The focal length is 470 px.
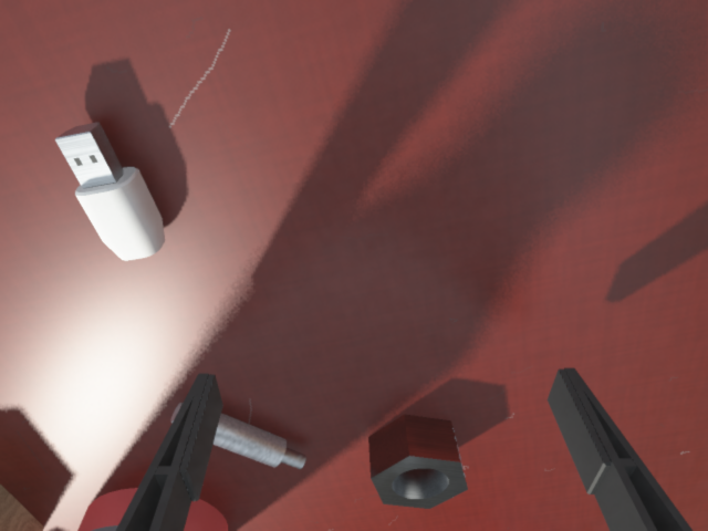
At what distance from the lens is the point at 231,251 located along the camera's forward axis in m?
0.128

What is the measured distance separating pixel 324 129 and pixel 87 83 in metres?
0.052

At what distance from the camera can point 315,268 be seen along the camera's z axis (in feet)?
0.434

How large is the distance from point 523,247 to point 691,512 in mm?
188

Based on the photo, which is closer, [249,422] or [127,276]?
[127,276]

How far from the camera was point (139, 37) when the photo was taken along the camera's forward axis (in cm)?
9.7

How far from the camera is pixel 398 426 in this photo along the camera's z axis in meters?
0.169

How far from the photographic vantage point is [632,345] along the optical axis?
0.154 metres

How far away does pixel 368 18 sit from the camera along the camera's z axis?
96 millimetres

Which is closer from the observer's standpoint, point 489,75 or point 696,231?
point 489,75

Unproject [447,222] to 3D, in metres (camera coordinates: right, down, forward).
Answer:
(0.025, -0.011, 0.125)

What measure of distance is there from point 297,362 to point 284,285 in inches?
1.26

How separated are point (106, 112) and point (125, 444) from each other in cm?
12.9

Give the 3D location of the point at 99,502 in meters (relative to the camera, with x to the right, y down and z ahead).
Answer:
(-0.107, 0.100, 0.196)

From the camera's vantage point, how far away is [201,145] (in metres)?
0.111

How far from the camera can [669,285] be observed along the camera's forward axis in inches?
5.48

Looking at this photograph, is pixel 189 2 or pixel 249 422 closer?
pixel 189 2
